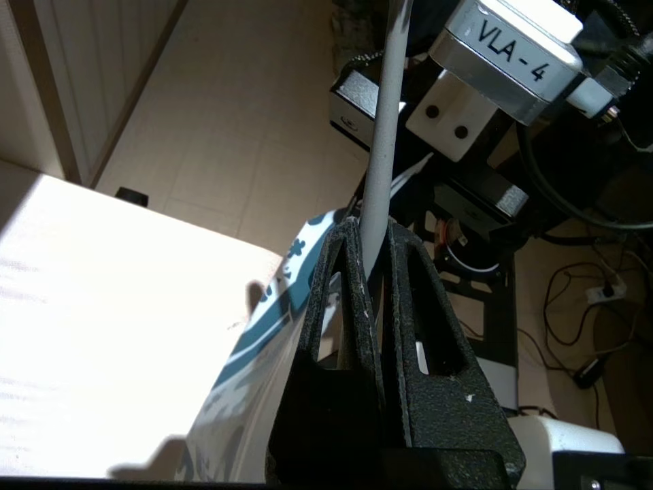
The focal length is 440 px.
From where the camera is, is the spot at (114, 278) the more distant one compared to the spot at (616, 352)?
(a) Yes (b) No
(b)
